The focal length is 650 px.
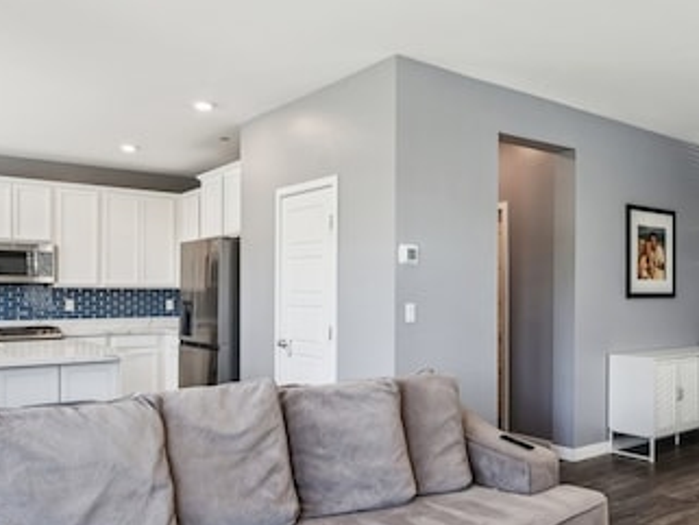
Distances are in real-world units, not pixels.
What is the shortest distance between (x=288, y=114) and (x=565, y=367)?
278 centimetres

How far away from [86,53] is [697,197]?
17.0ft

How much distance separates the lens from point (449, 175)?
4.04 metres

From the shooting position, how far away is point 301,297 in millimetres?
4537

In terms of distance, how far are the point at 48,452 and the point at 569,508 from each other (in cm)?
173

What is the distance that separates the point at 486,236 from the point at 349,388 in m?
2.03

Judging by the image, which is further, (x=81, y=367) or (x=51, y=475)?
(x=81, y=367)

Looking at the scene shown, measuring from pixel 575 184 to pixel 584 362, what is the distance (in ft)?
4.46

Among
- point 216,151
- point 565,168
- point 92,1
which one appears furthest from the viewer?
point 216,151

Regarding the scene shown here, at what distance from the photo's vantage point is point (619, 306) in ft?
16.9

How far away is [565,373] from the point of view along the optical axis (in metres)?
4.79

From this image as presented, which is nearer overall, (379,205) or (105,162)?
(379,205)

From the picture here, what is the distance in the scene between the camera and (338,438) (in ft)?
7.82

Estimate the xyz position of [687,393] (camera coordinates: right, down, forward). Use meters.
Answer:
(2.67, 1.04, 4.93)

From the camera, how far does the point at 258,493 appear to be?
214cm

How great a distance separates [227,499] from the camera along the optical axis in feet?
6.84

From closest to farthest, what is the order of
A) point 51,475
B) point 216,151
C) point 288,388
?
point 51,475
point 288,388
point 216,151

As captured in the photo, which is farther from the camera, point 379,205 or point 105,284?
point 105,284

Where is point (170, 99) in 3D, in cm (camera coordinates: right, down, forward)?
(-126, -115, 482)

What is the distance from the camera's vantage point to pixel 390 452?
242 centimetres

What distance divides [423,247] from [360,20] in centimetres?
130

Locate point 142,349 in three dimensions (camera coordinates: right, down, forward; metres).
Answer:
(-2.12, 0.92, 6.85)

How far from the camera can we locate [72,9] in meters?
3.38
